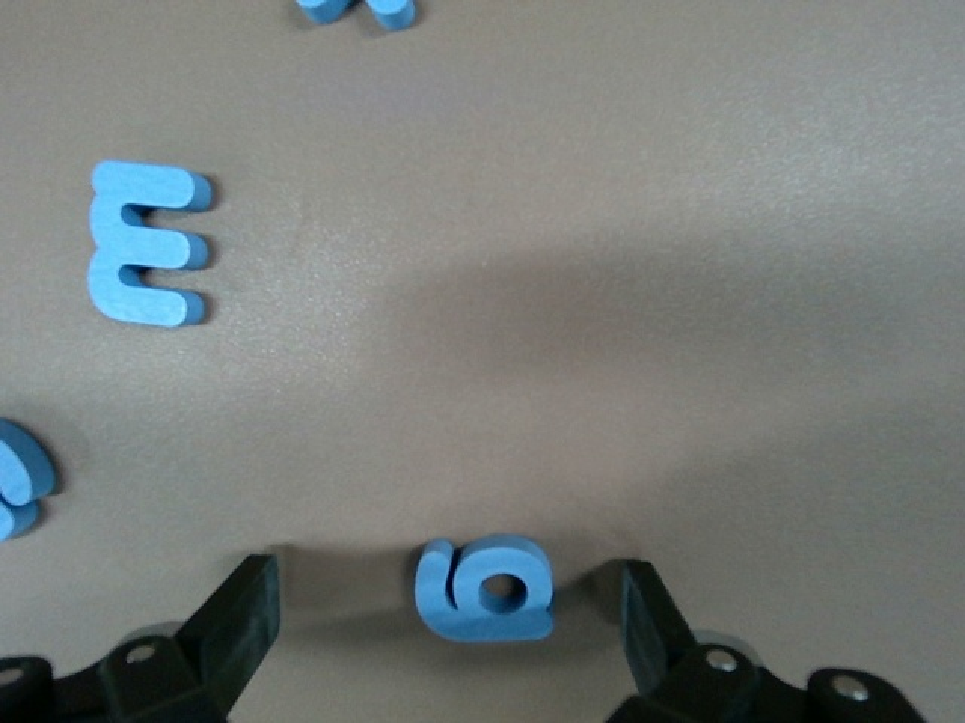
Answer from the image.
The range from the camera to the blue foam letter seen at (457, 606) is 5.6 inches.
